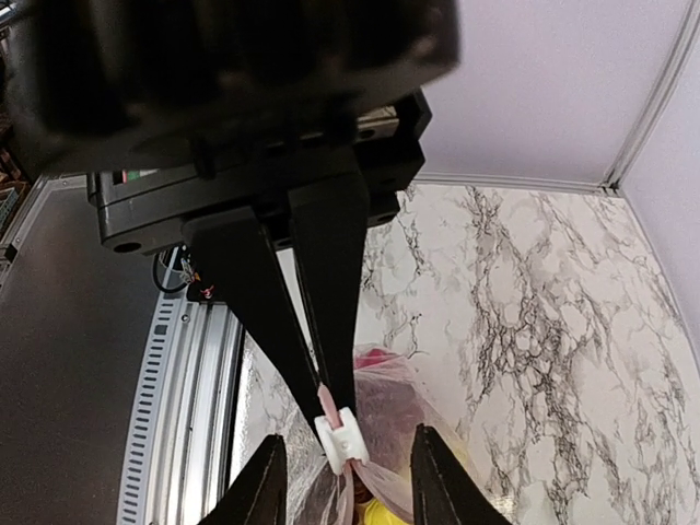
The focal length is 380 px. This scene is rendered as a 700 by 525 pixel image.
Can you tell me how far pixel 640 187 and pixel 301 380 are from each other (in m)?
0.82

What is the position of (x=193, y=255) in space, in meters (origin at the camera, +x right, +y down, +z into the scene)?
(-0.036, -0.001, 0.088)

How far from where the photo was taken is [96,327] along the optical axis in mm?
467

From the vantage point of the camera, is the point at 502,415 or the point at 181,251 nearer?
the point at 502,415

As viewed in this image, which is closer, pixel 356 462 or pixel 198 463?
pixel 356 462

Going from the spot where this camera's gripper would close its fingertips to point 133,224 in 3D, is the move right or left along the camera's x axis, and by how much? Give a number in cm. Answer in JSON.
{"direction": "left", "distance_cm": 5.3}

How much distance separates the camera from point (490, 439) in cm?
38.3

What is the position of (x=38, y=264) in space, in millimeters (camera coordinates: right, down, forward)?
(-550, 9, 535)

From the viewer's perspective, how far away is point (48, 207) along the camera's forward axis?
621mm

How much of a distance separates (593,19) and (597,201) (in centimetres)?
34.4

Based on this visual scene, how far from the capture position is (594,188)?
662 mm

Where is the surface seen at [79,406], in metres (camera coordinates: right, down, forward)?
(-0.352, 0.198, 0.397)

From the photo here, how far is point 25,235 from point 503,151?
37.84 inches

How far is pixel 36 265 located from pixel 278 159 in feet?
2.30

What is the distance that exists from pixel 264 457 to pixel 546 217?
64.1cm

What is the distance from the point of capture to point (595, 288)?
499mm

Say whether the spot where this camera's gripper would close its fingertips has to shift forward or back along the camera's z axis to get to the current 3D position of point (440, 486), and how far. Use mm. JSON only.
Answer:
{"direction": "back", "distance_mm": 27}

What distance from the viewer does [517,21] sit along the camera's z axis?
0.45 metres

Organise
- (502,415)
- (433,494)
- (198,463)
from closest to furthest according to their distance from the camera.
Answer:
(433,494) < (198,463) < (502,415)

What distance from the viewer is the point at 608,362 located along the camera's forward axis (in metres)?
0.43

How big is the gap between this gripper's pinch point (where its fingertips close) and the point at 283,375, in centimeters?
2.7

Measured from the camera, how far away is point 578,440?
0.37 m

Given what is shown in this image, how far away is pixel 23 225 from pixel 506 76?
0.97m

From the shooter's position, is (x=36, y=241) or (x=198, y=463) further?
(x=36, y=241)

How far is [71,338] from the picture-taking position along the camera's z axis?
45.5cm

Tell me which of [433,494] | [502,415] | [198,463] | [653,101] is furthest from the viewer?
[653,101]

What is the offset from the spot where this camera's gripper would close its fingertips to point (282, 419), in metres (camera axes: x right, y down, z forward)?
(-0.068, 0.132, 0.311)
